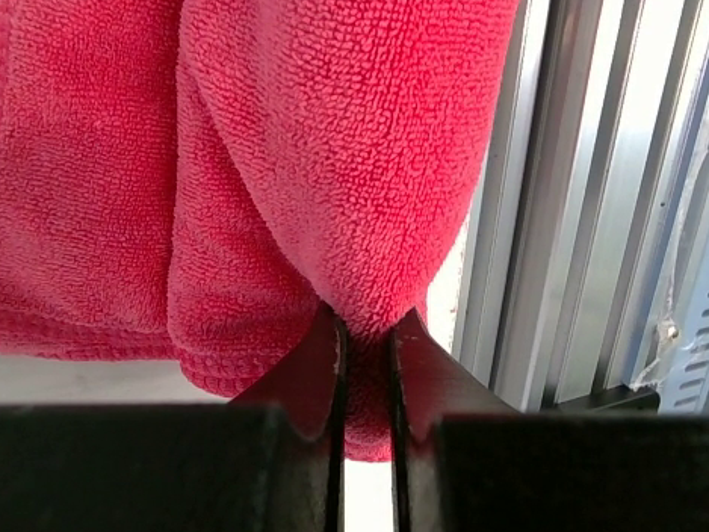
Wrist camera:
### the depth at the point at <360, 142>?
(A) 102 mm (B) 44 mm (C) 67 mm (D) 156 mm
A

### At what distance from the camera does the point at <242, 238> appear?
(A) 29 mm (B) 131 mm (C) 61 mm
B

### Distance of the point at <192, 46> from the lens?
(A) 54 mm (B) 115 mm (C) 244 mm
B

### how far away is the point at <390, 322> from the camera in this shot
(A) 117 mm (B) 61 mm
A

### i need the depth for the point at <177, 86>
(A) 128 mm (B) 53 mm (C) 82 mm (D) 34 mm
A

### Check whether the distance from the camera to the point at <340, 374> is below 50 mm.
(A) No (B) Yes
A

